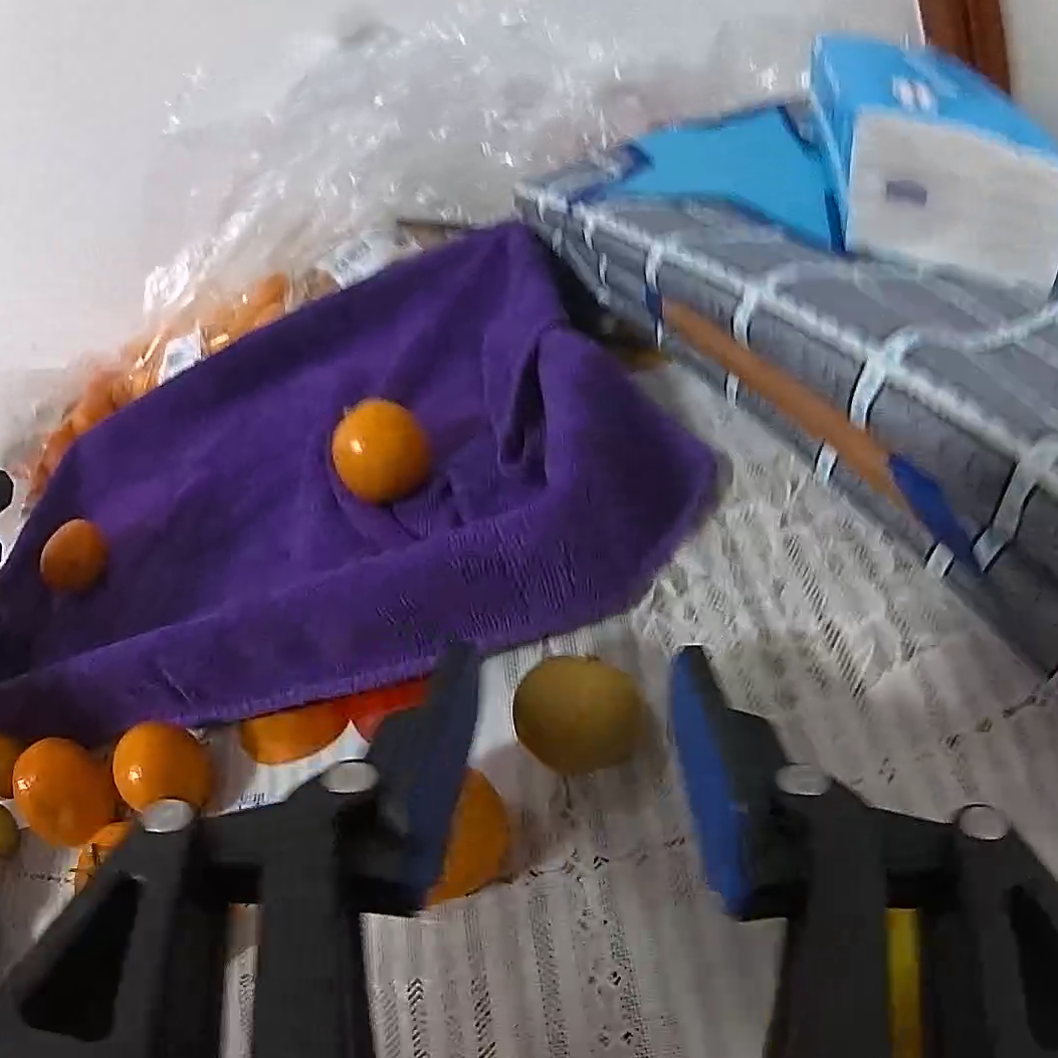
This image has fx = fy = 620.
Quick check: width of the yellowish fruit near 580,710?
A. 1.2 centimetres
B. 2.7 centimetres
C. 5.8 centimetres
B
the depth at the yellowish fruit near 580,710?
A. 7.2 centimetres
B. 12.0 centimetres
B
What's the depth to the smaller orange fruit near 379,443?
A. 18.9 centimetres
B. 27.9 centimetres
A
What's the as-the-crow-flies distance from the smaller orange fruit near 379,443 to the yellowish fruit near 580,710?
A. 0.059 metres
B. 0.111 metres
B
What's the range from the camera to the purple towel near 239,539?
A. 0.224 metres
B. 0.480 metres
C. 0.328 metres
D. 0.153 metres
A
